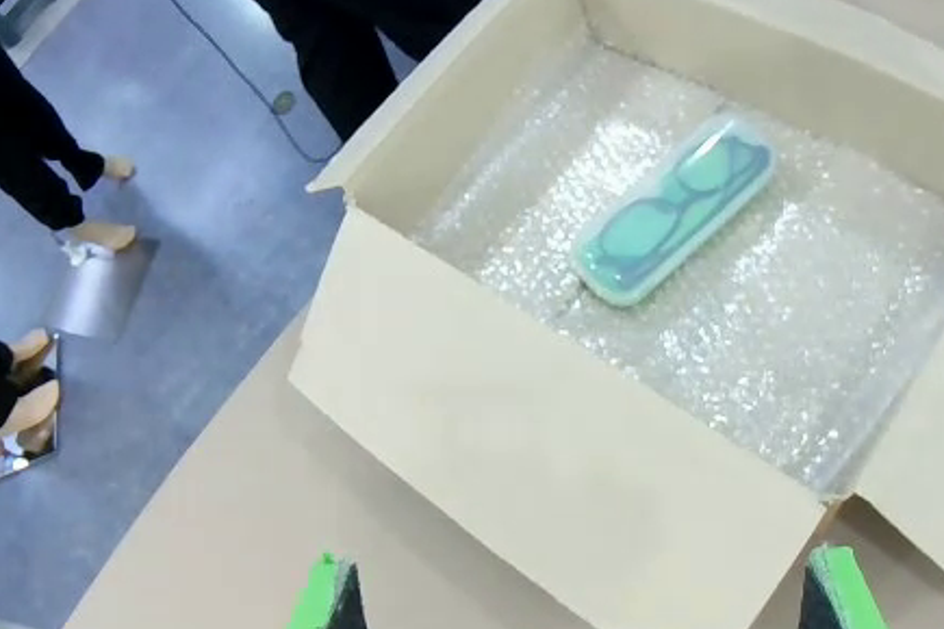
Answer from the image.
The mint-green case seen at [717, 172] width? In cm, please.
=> 5.7 cm
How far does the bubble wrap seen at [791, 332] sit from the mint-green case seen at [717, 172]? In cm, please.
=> 12.2 cm
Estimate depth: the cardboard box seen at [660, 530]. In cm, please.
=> 39.4 cm
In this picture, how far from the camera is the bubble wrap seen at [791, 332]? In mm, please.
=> 489 mm
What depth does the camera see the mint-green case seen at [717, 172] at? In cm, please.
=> 52.1 cm
